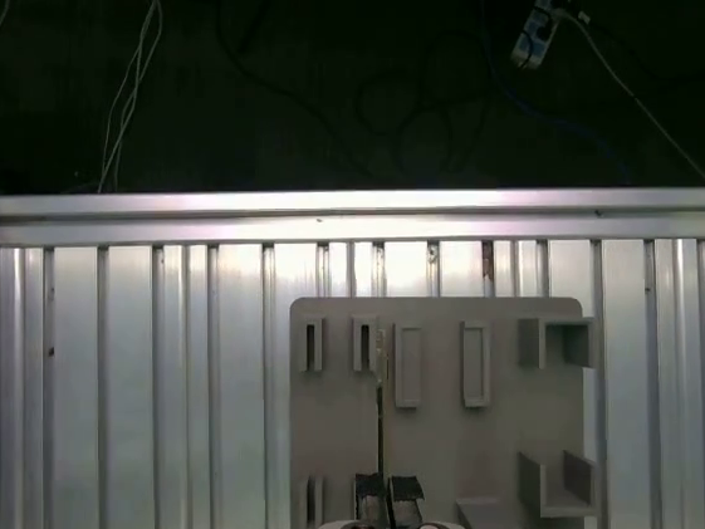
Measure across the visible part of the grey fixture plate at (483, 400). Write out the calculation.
Physical size ≈ 20.5 cm
Edge pixels: (292, 422), (582, 422)
Apparent size = 582 − 292 = 290 px
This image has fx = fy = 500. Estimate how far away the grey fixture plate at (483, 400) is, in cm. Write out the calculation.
Distance from the camera = focal length × physical size / apparent size = 500 × 20.5 / 290 = 35.3 cm
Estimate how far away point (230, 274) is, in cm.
36.0
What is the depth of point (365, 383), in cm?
35.0
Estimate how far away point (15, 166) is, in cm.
119.9
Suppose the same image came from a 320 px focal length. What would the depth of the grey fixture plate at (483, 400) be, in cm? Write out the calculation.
Distance from the camera = focal length × physical size / apparent size = 320 × 20.5 / 290 = 22.6 cm
